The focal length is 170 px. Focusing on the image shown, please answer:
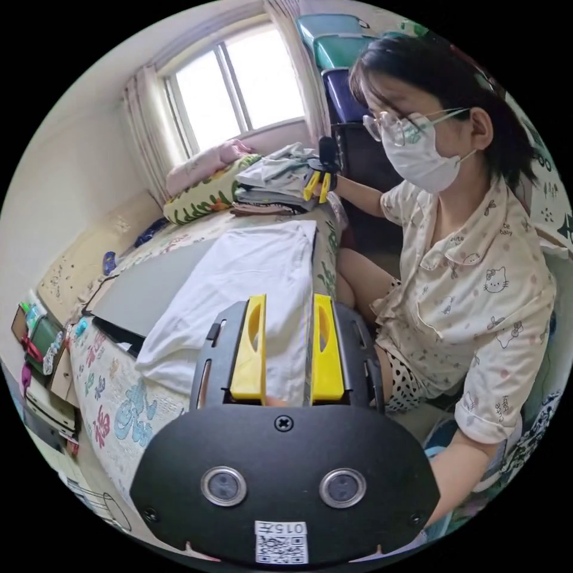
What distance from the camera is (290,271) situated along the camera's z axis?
526 mm

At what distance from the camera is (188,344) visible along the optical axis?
0.420m

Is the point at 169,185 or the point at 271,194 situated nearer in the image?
the point at 271,194

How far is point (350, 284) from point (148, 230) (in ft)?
11.511

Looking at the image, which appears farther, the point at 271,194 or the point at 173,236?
the point at 173,236

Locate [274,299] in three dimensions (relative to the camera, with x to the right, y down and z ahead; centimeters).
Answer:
(-4.0, 2.1, 45.8)

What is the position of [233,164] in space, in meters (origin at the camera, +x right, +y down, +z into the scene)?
(-0.596, -1.351, 1.412)

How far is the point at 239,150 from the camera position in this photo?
144.9 cm

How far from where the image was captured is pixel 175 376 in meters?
0.375

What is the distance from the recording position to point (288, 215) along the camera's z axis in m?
1.013

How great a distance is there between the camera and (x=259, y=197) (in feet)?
3.456

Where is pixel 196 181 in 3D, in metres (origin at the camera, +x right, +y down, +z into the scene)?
(-1.137, -1.359, 1.600)

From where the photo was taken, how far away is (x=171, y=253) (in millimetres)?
1042

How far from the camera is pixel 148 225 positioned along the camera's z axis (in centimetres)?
263.4

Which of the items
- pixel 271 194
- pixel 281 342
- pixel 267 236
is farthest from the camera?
pixel 271 194

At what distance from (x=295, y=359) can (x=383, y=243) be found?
188.8cm

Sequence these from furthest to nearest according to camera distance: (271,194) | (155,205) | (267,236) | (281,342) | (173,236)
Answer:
(155,205), (173,236), (271,194), (267,236), (281,342)

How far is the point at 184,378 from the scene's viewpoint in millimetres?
369

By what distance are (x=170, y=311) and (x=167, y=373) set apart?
10.25 inches

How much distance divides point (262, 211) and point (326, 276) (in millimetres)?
765

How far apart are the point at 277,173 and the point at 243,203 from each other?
0.407 metres

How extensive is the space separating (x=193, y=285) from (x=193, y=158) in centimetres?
197.5
